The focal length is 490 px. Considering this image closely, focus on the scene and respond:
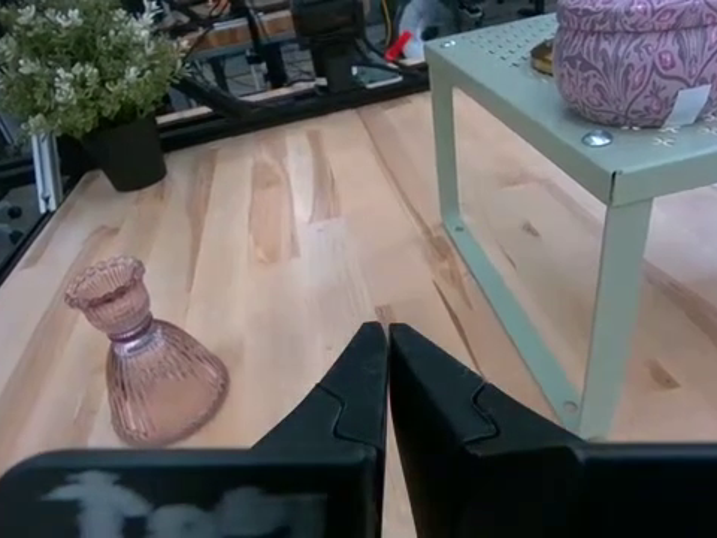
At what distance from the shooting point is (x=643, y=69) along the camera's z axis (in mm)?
147

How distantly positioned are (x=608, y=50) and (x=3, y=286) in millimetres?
486

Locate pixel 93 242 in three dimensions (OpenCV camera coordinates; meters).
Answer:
(-0.256, -0.025, 0.462)

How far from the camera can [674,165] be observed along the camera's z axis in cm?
14.7

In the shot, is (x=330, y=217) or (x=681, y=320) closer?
(x=681, y=320)

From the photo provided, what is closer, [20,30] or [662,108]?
[662,108]

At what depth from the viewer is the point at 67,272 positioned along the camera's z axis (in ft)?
1.393

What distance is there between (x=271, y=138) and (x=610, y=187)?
509mm

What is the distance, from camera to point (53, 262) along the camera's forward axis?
44.4 cm

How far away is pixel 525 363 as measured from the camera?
0.264m

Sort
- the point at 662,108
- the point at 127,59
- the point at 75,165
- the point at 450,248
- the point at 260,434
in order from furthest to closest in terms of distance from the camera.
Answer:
1. the point at 75,165
2. the point at 127,59
3. the point at 450,248
4. the point at 260,434
5. the point at 662,108

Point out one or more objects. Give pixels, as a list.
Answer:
- standing glass holder [150,359]

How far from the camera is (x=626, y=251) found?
16.3 cm

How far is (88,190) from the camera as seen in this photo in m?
0.570

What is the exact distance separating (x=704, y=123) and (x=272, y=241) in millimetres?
313

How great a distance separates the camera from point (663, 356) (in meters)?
0.253

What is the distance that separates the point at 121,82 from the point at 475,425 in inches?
19.56

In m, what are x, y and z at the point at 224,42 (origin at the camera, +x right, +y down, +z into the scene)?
(-0.411, -0.695, 1.477)
